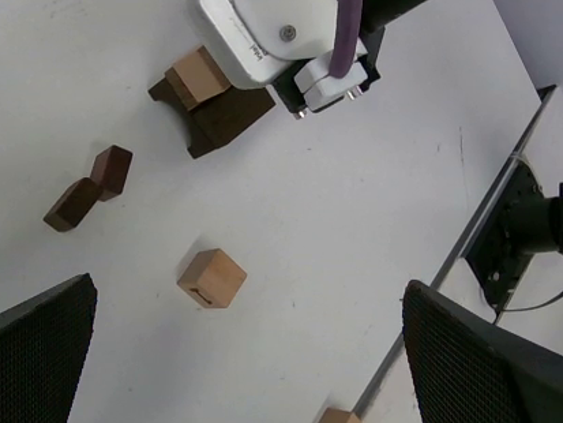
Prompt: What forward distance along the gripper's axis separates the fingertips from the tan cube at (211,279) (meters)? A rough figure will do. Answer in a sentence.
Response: The along-axis distance from the fingertips to the tan cube at (211,279) works out to 0.12 meters.

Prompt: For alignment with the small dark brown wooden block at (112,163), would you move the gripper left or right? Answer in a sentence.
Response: Horizontally, the small dark brown wooden block at (112,163) is offset from the gripper to the left.

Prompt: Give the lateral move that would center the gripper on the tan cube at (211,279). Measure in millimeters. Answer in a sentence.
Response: The off-center distance of the tan cube at (211,279) from the gripper centerline is 32 millimeters left.

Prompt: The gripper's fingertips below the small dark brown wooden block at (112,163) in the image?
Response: Yep.

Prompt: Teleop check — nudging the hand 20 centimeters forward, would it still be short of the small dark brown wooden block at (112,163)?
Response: nope

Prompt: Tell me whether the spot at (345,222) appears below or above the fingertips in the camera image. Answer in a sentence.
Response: The spot at (345,222) appears above the fingertips in the camera image.

